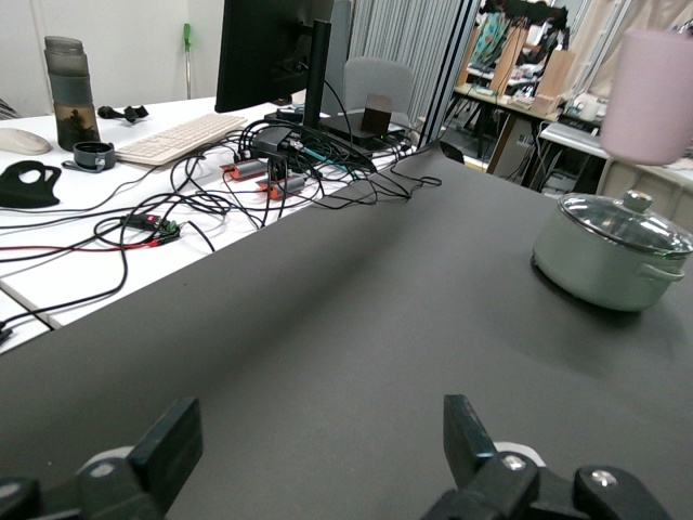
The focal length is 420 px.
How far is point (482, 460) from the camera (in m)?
0.113
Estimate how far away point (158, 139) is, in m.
0.994
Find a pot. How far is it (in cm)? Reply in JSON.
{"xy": [611, 255], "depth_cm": 70.9}
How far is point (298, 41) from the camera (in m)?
0.976
